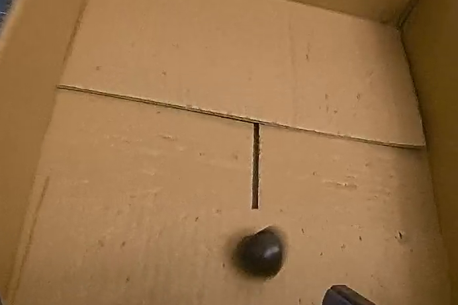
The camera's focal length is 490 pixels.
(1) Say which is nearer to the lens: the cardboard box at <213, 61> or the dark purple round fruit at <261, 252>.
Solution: Pretty sure it's the dark purple round fruit.
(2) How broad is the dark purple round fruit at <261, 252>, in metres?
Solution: Maybe 0.028 metres.
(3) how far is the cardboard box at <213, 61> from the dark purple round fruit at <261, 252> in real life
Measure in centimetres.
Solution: Best guess: 14.8 centimetres.
